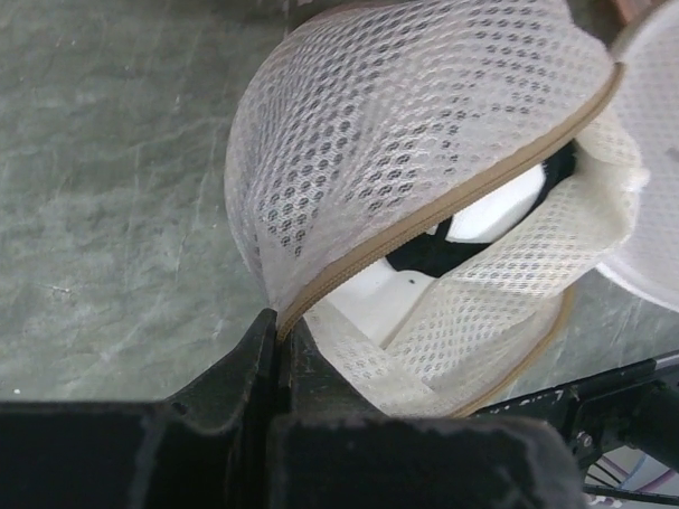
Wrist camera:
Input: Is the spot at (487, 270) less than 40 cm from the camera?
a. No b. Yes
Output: b. Yes
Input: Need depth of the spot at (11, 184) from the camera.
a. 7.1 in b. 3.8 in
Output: a. 7.1 in
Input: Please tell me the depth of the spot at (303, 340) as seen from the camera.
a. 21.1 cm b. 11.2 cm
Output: b. 11.2 cm
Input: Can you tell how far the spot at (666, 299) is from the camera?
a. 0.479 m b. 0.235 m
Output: b. 0.235 m
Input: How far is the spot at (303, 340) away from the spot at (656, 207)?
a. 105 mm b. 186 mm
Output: b. 186 mm
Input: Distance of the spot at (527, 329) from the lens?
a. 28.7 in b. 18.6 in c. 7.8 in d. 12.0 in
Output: c. 7.8 in
